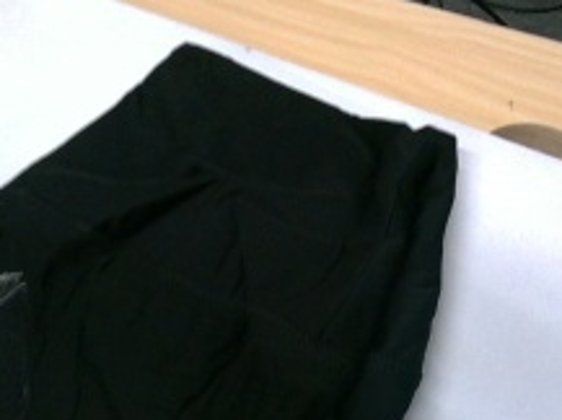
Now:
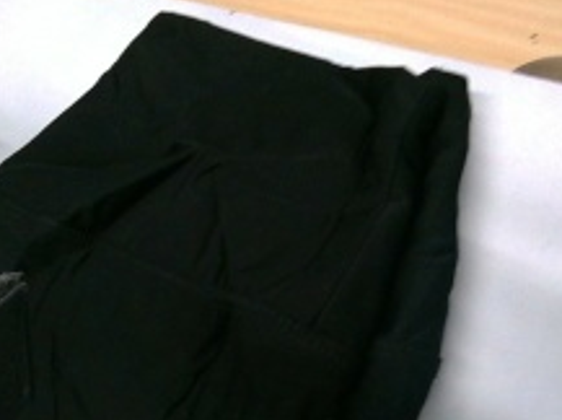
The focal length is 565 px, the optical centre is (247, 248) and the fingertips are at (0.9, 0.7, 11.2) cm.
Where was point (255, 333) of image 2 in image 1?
[269, 340]
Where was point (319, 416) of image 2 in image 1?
[320, 416]
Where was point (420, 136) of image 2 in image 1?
[415, 183]
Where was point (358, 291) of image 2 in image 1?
[358, 312]
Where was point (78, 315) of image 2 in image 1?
[105, 312]
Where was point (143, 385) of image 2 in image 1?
[164, 378]
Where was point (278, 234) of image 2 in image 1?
[290, 257]
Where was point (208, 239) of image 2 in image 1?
[227, 255]
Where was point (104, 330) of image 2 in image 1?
[129, 328]
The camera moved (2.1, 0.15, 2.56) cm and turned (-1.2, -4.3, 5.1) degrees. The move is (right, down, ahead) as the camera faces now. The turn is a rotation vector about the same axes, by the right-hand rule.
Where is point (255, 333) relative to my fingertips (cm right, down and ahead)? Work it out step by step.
In image 1: (269, 340)
Lens distortion: small
With the camera's turn undone = (269, 340) rotated by (1.2, 4.3, -5.1) degrees = (319, 324)
Disparity in x = 319 - 255 = 64 px
Pixels from centre = 319 - 247 = 72 px
Depth = (focal length * move right - pixels from centre * move ahead) / disparity = (565 * 2.1 - 72 * 2.56) / 64 = (1186.5 - 184.32) / 64 = 1002.18 / 64 = 15.7 cm
Right of the camera = (x - centre x) * depth / focal length = (255 - 247) * 15.7 / 565 = 0.2 cm
Down from the camera = (y - centre y) * depth / focal length = (333 - 248) * 15.7 / 565 = 2.4 cm
From the fingertips = (right, down, depth) - fingertips = (0.2, 2.4, 15.7) - (0.9, 0.7, 11.2) = (-0.7, 1.7, 4.5) cm
Between the fingers? no
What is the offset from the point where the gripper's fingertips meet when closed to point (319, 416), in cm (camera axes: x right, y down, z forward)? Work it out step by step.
In image 1: (320, 416)
Lens distortion: small
With the camera's turn undone = (320, 416) rotated by (1.2, 4.3, -5.1) degrees = (377, 396)
Disparity in x = 377 - 319 = 58 px
Pixels from centre = 377 - 247 = 130 px
Depth = (focal length * move right - pixels from centre * move ahead) / disparity = (565 * 2.1 - 130 * 2.56) / 58 = (1186.5 - 332.8) / 58 = 853.7 / 58 = 14.7 cm
Right of the camera = (x - centre x) * depth / focal length = (319 - 247) * 14.7 / 565 = 1.9 cm
Down from the camera = (y - centre y) * depth / focal length = (416 - 248) * 14.7 / 565 = 4.4 cm
From the fingertips = (right, down, depth) - fingertips = (1.9, 4.4, 14.7) - (0.9, 0.7, 11.2) = (1.0, 3.7, 3.5) cm
Between the fingers? no
